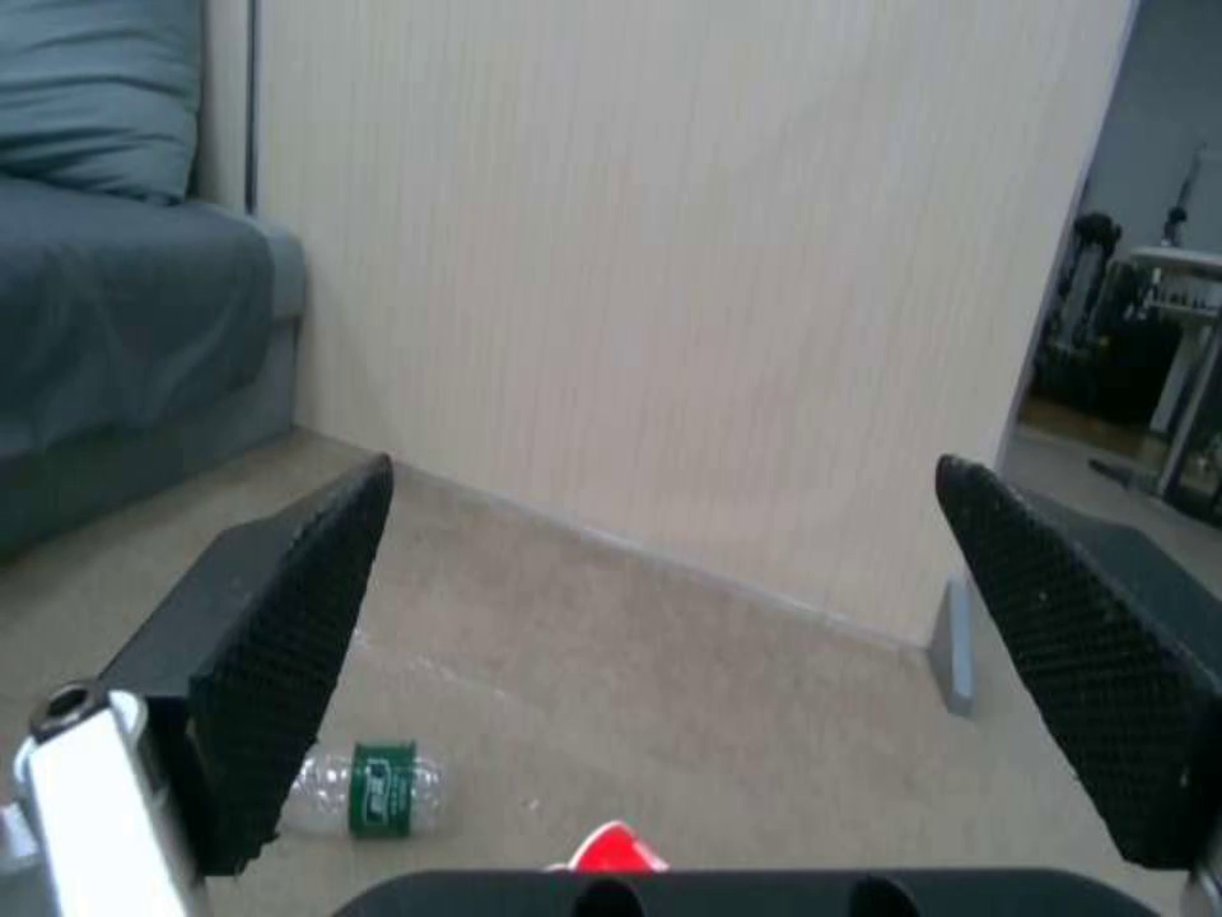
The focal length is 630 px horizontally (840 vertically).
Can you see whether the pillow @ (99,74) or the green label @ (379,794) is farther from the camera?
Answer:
the pillow
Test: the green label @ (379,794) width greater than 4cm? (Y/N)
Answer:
Y
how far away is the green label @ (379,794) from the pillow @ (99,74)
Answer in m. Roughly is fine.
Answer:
0.99m
